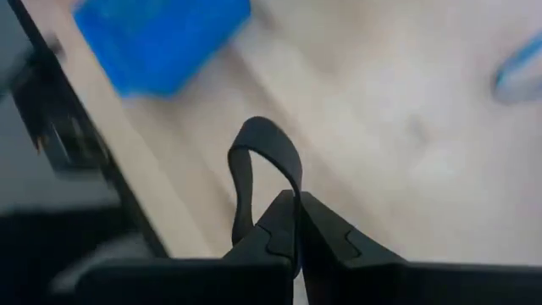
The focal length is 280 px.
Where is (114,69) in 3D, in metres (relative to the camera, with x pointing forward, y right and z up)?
(0.253, -0.146, 0.079)

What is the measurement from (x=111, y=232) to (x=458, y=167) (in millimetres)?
351

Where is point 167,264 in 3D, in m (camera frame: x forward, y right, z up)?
(0.034, -0.013, -0.014)

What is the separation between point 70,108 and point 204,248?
25.1 centimetres

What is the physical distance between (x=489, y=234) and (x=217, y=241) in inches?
8.91

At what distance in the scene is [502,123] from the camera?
0.201 m

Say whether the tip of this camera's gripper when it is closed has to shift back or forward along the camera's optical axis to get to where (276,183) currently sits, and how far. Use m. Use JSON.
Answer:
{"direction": "forward", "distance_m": 0.144}

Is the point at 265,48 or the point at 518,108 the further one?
the point at 265,48

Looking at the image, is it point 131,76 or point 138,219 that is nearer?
point 131,76

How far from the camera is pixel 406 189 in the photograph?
21.9cm

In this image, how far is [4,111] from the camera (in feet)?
1.243

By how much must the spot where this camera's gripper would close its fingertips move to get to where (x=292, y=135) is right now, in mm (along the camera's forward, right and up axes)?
(142, 9, 36)

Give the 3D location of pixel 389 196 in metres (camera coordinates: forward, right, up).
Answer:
(0.222, 0.096, -0.034)

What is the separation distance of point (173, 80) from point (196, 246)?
0.167 m

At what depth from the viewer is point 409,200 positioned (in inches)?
8.57

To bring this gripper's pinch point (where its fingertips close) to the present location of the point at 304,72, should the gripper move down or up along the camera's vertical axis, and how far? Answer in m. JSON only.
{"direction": "up", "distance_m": 0.094}

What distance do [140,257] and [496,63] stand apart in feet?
1.224

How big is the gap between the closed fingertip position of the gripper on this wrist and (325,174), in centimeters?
13.5

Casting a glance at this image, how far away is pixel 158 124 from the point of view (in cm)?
29.8

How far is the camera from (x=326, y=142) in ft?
0.790

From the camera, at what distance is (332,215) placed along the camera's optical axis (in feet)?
0.268

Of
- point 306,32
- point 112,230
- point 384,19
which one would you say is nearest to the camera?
point 384,19

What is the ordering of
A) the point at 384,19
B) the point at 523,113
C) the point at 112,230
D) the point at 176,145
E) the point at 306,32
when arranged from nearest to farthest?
the point at 523,113 < the point at 384,19 < the point at 306,32 < the point at 176,145 < the point at 112,230

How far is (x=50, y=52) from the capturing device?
14.12 inches

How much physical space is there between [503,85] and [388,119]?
0.273 feet

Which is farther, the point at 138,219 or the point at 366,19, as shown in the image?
the point at 138,219

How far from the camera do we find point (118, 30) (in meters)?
0.294
